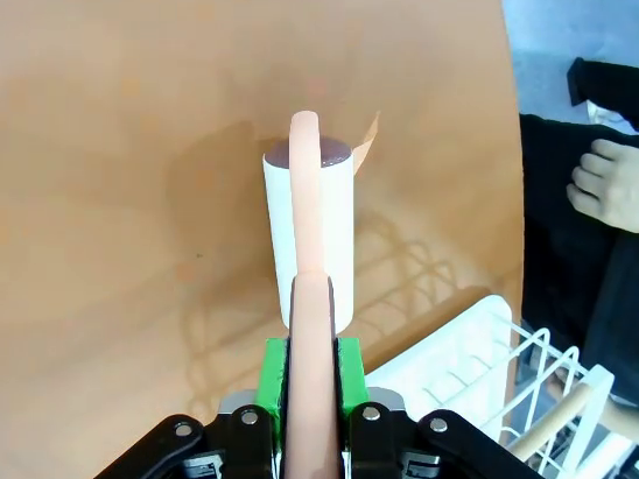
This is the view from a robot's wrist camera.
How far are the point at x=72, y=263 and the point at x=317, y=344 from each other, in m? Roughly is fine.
0.14 m.
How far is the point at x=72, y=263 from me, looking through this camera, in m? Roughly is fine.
0.19 m.
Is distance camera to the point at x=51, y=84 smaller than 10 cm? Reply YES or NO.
NO.
